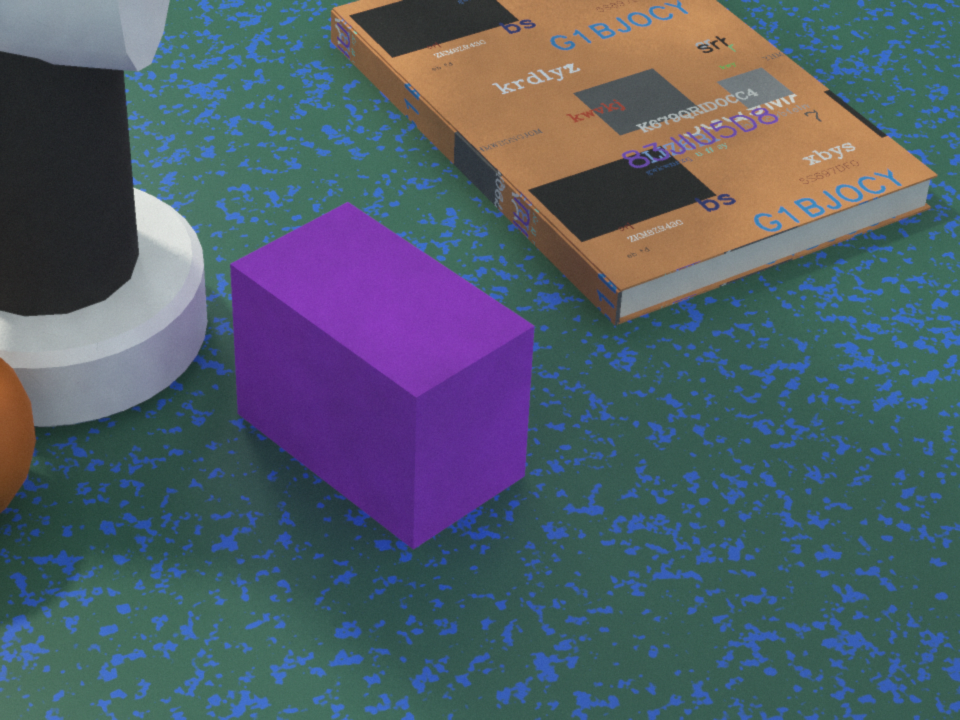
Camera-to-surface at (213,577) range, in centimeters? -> 72.6
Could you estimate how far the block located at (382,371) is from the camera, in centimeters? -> 70.4
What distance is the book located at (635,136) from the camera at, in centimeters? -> 90.1
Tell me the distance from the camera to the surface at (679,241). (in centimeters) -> 84.7
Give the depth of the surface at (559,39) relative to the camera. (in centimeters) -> 95.6
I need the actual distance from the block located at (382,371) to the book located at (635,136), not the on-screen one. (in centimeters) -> 23.9
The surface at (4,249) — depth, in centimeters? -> 75.4
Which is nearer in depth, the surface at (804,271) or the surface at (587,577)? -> surface at (587,577)
